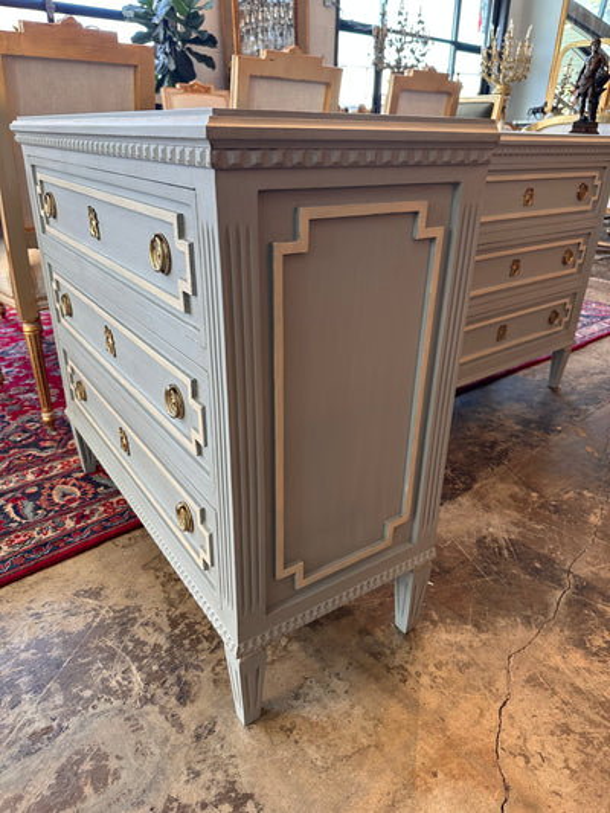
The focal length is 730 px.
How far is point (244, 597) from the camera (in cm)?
117.3
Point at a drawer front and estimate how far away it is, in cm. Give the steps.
Location: (141, 462)
Edge pixels: (61, 351), (212, 565)
Size in pixels = sqrt((212 - 61)^2 + (565 - 351)^2) = 262 px
True size: about 49.8 cm
Distance from the camera = focal length * true size / size in pixels = 730 * 49.8 / 262 = 138.8 cm
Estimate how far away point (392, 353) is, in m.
1.22
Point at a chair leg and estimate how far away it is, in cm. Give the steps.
Location: (38, 368)
Edge pixels: (31, 322), (49, 427)
Size in pixels = sqrt((49 - 31)^2 + (427 - 322)^2) = 107 px
True size: about 29.5 cm
Distance from the camera = focal length * true size / size in pixels = 730 * 29.5 / 107 = 201.3 cm
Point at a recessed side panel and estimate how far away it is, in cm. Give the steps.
Location: (349, 382)
Edge pixels: (328, 574), (368, 205)
Size in pixels = sqrt((368 - 328)^2 + (574 - 205)^2) = 371 px
True size: about 60.0 cm
Distance from the camera = focal length * true size / size in pixels = 730 * 60.0 / 371 = 118.1 cm
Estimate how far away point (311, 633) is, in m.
1.49
